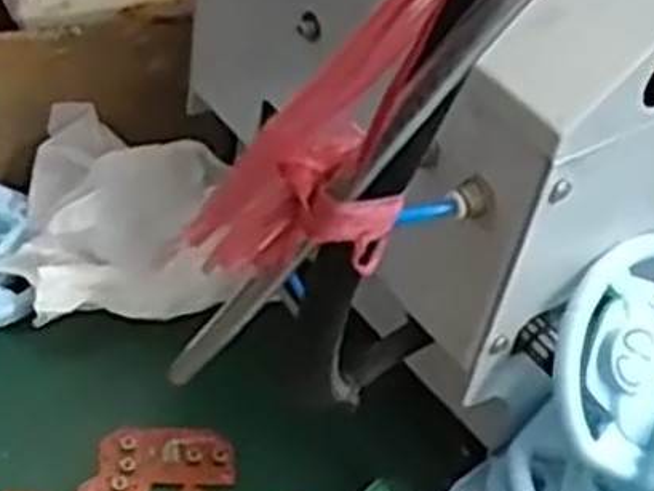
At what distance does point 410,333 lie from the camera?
477mm

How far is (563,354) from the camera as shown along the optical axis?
43.0 cm

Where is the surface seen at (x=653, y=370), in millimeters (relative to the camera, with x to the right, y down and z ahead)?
(126, 49, 446)

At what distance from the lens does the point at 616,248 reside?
438 mm

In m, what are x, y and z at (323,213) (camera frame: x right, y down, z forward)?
(-0.001, -0.007, 0.266)

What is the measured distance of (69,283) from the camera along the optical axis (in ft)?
1.75

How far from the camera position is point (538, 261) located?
414 millimetres

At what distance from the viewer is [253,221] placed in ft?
0.90

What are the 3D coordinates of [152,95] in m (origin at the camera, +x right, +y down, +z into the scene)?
(-0.094, -0.080, 0.597)

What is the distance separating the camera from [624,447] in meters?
0.44

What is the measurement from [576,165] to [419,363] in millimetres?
133

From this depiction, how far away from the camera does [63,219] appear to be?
20.84 inches

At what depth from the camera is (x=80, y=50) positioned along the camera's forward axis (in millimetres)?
571
